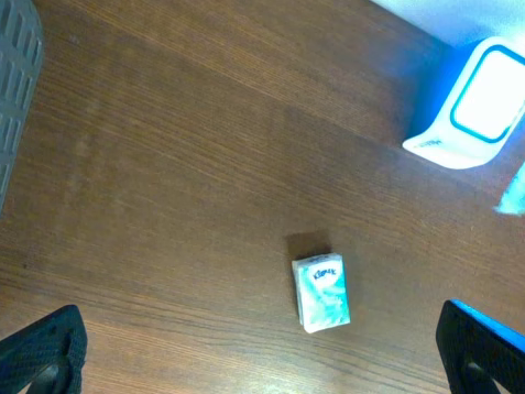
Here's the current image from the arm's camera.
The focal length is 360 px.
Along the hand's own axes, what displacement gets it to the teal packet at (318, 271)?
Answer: The gripper should go 2.3 inches to the right, 6.5 inches down and 9.3 inches forward.
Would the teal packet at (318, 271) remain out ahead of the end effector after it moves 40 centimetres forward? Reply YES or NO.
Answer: NO
